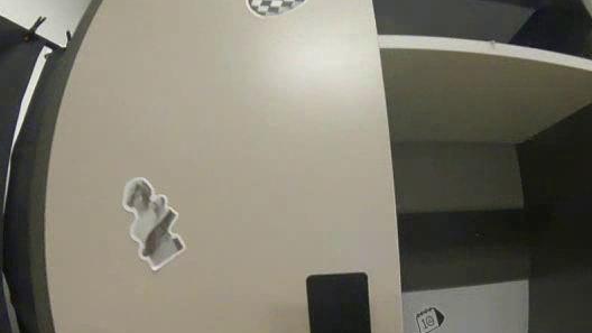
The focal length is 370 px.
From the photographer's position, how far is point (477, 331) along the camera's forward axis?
41.1 cm

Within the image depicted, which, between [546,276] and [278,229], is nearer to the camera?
[278,229]

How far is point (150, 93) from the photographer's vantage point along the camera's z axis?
0.241 metres

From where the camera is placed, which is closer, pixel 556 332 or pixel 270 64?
pixel 270 64

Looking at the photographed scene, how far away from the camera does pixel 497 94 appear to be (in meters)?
0.317

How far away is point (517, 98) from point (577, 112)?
0.279 feet

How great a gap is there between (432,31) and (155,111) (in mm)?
386

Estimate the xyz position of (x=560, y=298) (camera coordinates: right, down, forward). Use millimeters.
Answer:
(330, 173, 331)

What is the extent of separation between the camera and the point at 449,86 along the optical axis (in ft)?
1.028

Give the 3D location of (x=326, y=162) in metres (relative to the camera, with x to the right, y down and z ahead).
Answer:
(0.018, -0.003, 0.212)

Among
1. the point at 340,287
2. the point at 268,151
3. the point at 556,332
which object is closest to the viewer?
the point at 340,287

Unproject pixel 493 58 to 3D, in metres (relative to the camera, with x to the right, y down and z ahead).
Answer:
(0.153, -0.109, 0.252)

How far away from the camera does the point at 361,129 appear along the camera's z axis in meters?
0.217

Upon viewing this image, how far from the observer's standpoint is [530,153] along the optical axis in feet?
1.413

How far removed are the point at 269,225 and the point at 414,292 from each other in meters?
0.332

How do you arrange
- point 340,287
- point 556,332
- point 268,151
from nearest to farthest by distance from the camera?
1. point 340,287
2. point 268,151
3. point 556,332

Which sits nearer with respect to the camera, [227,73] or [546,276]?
[227,73]

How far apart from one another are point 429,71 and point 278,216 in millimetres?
195

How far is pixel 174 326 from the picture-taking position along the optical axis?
0.626 ft

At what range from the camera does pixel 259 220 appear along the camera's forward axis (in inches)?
8.08

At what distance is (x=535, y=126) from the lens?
1.270 ft

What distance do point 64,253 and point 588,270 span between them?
0.494 meters

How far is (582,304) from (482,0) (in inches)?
16.97
